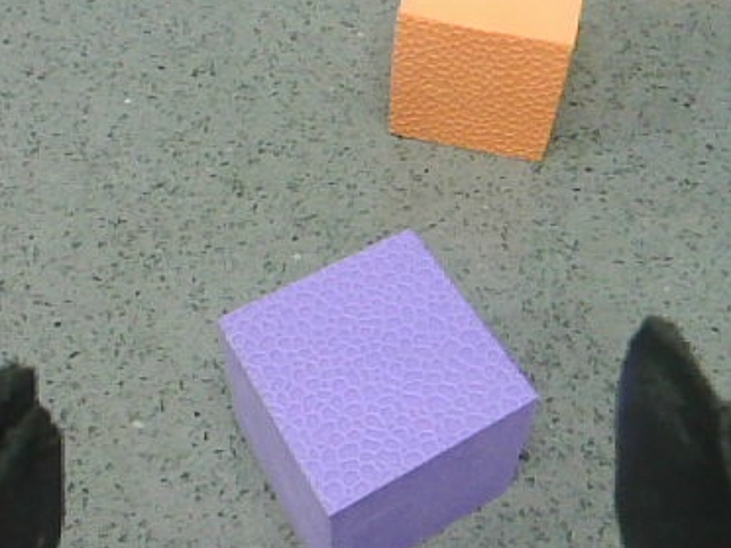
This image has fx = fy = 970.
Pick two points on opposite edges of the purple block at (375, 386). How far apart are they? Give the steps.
Actual span ≈ 7.9 cm
Endpoints: (316, 274), (448, 524)
Apparent span = √((448 - 316)² + (524 - 274)²) = 283 px
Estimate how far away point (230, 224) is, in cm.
34.0
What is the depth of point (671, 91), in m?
0.384
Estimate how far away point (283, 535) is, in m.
0.274
